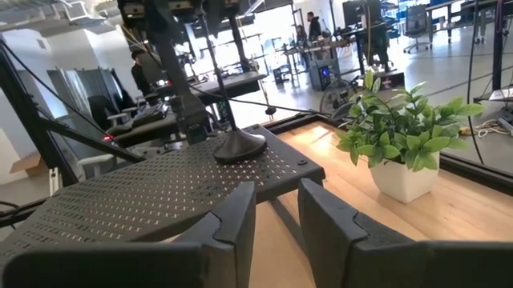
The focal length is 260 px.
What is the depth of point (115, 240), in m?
0.208
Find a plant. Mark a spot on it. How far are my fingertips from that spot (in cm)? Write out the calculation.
Where the fingertips would meet: pixel (281, 190), depth ~ 10.9 cm
Plant: pixel (401, 129), depth ~ 32.5 cm
Ahead = object depth - fingertip depth = 32.5 - 10.9 = 21.6 cm
Right of the fingertips ~ 17.4 cm
Down from the fingertips ~ -4.0 cm
Total distance = sqrt(ahead**2 + right**2 + down**2) = sqrt(21.6**2 + 17.4**2 + (-4.0)**2) = 28.0 cm
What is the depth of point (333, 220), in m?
0.068
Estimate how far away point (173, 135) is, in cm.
119.4
